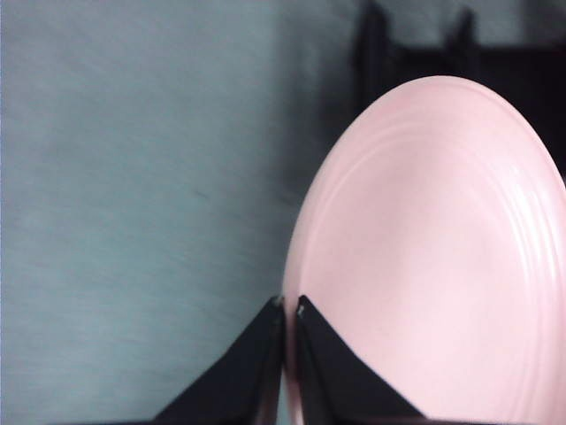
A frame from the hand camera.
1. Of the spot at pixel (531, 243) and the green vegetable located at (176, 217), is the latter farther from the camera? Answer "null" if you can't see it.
null
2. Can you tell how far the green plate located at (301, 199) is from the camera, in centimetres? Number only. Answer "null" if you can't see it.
null
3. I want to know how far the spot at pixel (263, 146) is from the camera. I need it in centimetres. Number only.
35.5
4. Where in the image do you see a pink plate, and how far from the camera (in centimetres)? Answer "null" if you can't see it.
(433, 257), 19.2 cm
